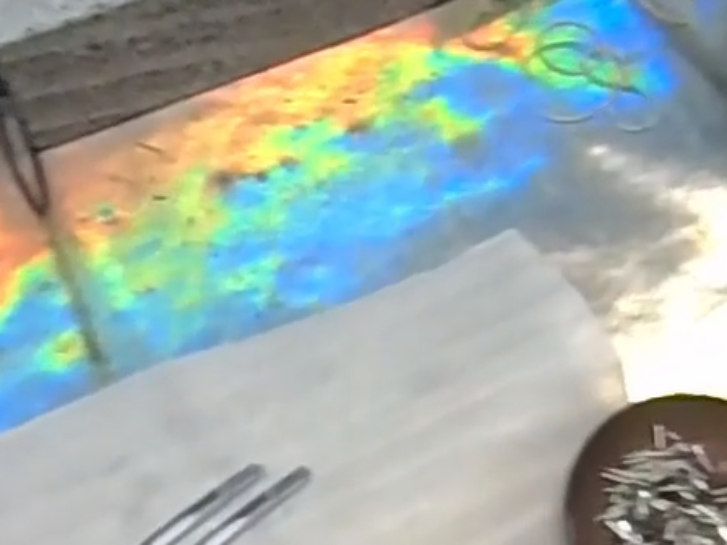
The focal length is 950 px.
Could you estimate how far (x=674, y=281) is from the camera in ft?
1.502

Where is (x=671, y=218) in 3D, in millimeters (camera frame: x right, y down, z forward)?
(151, -27, 470)

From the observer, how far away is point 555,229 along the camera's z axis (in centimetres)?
46.8

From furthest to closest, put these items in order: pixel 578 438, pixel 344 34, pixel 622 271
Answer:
pixel 344 34
pixel 622 271
pixel 578 438

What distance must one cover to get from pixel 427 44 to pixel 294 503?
0.260 meters

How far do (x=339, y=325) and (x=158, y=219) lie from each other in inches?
4.28

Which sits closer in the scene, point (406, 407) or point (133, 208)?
point (406, 407)

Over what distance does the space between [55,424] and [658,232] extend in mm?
297

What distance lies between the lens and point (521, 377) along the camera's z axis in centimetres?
40.7

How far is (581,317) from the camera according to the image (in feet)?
1.374

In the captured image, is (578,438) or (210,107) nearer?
(578,438)

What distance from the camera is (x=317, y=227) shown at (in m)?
0.465

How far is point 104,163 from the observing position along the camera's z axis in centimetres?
48.5

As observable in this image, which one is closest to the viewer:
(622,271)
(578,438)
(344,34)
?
(578,438)

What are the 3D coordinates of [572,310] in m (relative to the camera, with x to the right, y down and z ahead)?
(0.092, 0.017, 0.420)

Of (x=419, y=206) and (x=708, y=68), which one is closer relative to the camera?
(x=419, y=206)

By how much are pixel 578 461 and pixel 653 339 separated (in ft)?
0.281

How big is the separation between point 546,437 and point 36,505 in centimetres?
21.6

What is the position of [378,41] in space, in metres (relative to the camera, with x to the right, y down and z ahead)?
(0.008, -0.126, 0.520)

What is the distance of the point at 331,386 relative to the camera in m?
0.419

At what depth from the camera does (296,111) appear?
0.499m

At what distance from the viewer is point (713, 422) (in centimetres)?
41.0

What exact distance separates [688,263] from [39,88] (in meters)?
0.323
